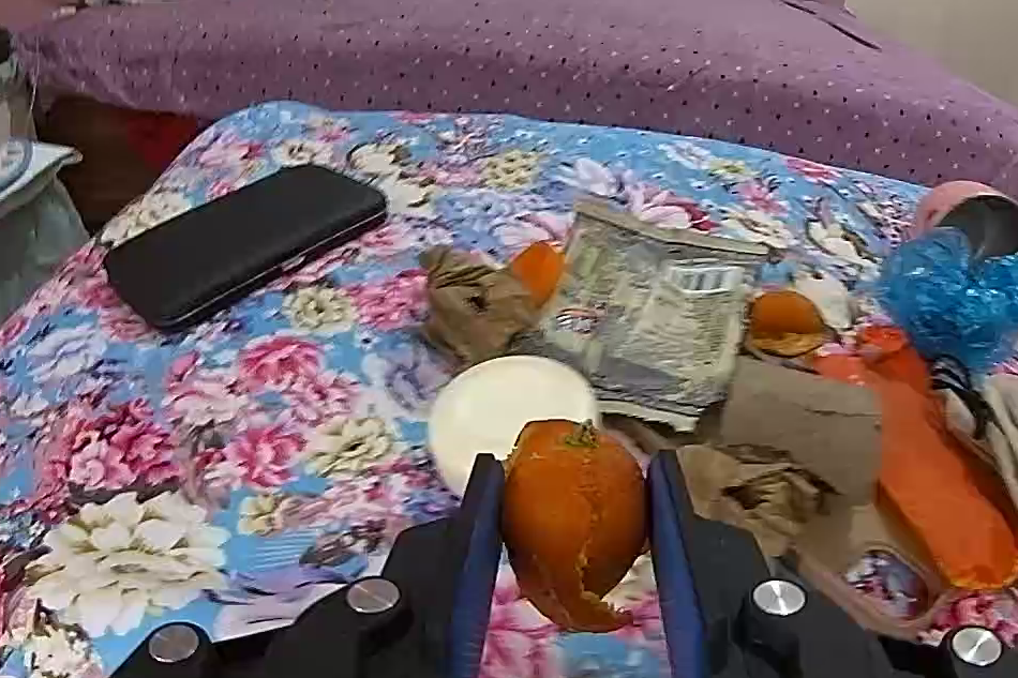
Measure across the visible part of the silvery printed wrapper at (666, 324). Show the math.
Real span: about 8.4 cm
Opposite edges: (556, 294), (739, 345)
Apparent span = sqrt((739 - 556)^2 + (345 - 294)^2) = 190 px
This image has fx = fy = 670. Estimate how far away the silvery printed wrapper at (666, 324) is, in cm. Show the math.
Distance from the camera = focal length * real span / apparent span = 670 * 8.4 / 190 = 29.6 cm
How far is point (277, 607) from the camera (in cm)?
16.5
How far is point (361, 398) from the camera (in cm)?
24.8
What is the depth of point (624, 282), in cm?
30.3
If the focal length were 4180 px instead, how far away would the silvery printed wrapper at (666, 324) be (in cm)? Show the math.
Distance from the camera = focal length * real span / apparent span = 4180 * 8.4 / 190 = 184.8 cm
